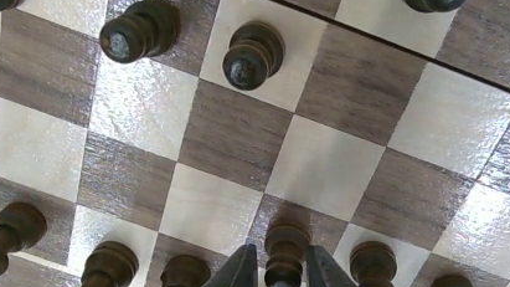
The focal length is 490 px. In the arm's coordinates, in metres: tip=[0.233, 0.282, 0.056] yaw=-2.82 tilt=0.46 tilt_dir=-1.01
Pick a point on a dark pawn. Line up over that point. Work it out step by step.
Dark pawn: at (282, 272)
Going straight down, the gripper lands at: (278, 257)
Gap right in the image ≈ 0.002 m
Gap up in the image ≈ -0.003 m
Image right, in the arm's axes = (cos(yaw), sin(yaw)) = (cos(-2.82), sin(-2.82)) = (-0.949, -0.316)
Image up, in the arm's axes = (-sin(yaw), cos(yaw)) = (0.316, -0.949)
Move = gap right × image right + gap up × image up = 0.002 × (-0.949, -0.316) + (-0.003) × (0.316, -0.949) = (-0.003, 0.002) m
New position = tip + move = (0.233, 0.282) + (-0.003, 0.002) = (0.230, 0.284) m
Distance to move = √((-0.003)² + 0.002²) = 0.004 m
Lined up to begin with (within 0.02 m)? 0.004 < 0.02, so yes
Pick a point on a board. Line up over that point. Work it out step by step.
Board: at (304, 159)
Going straight down, the gripper lands at: (278, 257)
Gap right in the image ≈ 0.006 m
Gap up in the image ≈ 0.025 m
Image right, in the arm's axes = (cos(yaw), sin(yaw)) = (cos(-2.82), sin(-2.82)) = (-0.949, -0.316)
Image up, in the arm's axes = (-sin(yaw), cos(yaw)) = (0.316, -0.949)
Move = gap right × image right + gap up × image up = 0.006 × (-0.949, -0.316) + 0.025 × (0.316, -0.949) = (0.002, -0.026) m
New position = tip + move = (0.233, 0.282) + (0.002, -0.026) = (0.235, 0.256) m
Distance to move = √(0.002² + (-0.026)²) = 0.026 m
Lined up to begin with (within 0.02 m)? 0.026 ≥ 0.02, so no
